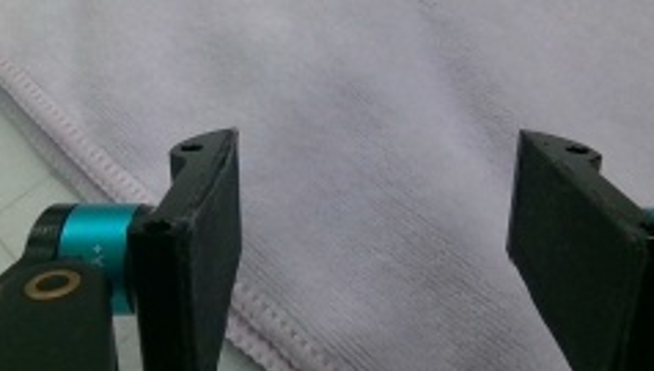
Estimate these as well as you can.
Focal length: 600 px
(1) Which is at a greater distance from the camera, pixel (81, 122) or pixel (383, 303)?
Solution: Pixel (81, 122).
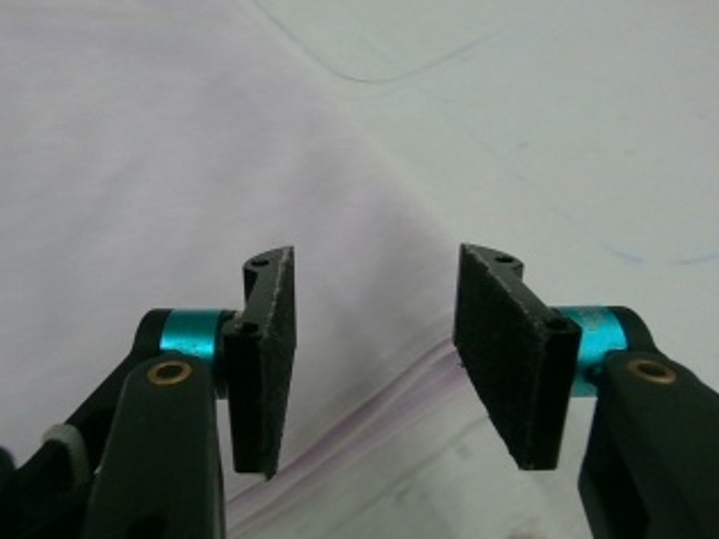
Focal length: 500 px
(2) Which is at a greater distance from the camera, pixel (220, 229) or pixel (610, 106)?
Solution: Pixel (610, 106).
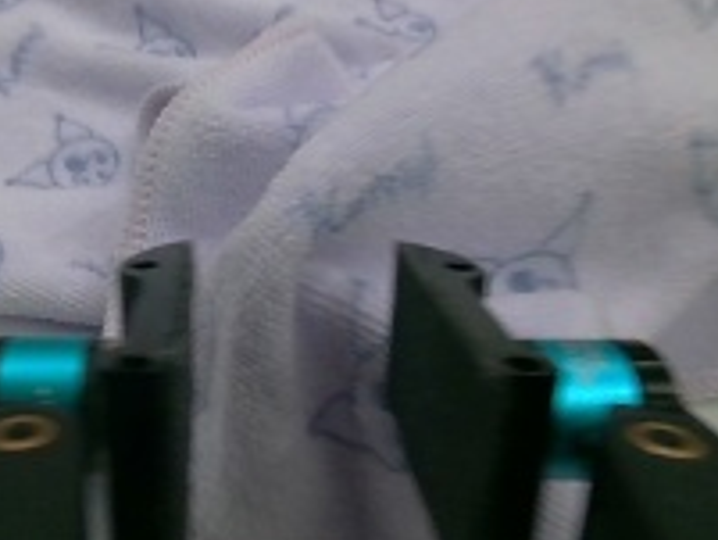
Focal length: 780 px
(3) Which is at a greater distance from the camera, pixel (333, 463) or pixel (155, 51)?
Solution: Pixel (155, 51).
